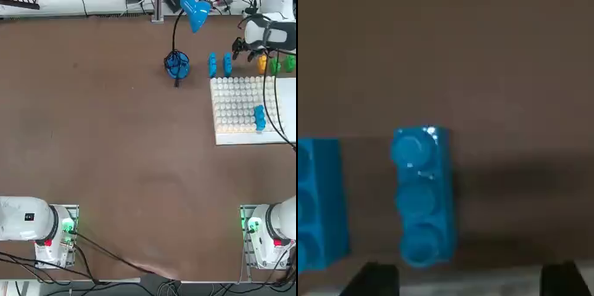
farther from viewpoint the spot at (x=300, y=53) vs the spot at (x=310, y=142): The spot at (x=300, y=53).
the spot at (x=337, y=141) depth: 28 cm.
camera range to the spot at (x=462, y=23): 27 cm.
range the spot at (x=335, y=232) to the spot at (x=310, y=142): 7 cm.
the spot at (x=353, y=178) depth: 28 cm.
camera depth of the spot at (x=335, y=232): 27 cm.
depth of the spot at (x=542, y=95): 26 cm.
